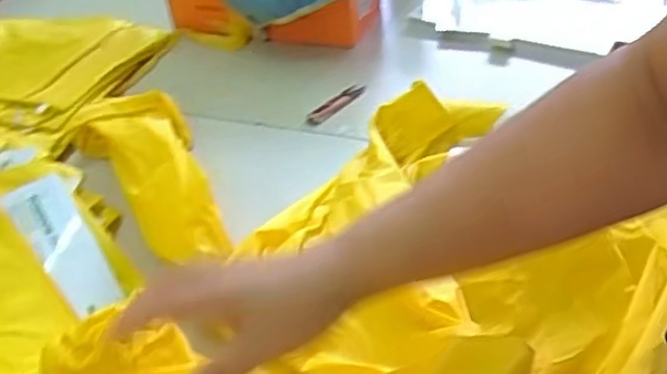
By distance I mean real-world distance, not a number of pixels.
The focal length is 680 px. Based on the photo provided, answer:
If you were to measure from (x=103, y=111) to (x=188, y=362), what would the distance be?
40.0 cm

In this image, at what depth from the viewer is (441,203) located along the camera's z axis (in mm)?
392

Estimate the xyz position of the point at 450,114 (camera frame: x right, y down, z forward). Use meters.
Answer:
(0.133, -0.084, 0.781)

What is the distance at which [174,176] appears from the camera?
654 millimetres

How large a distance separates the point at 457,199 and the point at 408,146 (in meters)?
0.387

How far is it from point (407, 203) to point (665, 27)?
0.572 feet

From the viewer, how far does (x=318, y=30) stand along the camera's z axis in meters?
1.071

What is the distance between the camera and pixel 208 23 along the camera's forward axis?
3.467 ft

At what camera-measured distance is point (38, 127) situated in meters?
0.831

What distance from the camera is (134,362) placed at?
1.590 ft

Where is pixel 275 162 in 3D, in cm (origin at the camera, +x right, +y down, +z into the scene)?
(-7.2, -3.1, 83.4)

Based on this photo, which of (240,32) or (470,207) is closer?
(470,207)

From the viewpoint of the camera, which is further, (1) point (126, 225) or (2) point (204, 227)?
(1) point (126, 225)

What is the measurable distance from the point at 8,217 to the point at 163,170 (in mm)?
151

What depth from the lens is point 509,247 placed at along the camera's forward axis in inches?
15.97

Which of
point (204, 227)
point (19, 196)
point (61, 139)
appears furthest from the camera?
point (61, 139)

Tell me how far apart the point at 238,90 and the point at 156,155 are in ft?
0.988

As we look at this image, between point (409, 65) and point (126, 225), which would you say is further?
point (409, 65)

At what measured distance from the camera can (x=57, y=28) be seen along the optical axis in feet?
3.577

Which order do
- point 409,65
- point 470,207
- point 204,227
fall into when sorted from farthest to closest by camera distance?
1. point 409,65
2. point 204,227
3. point 470,207

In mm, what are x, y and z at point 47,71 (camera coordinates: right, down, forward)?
(-425, -172, 998)

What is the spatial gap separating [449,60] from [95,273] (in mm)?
586

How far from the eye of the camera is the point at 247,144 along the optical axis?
83.6 cm
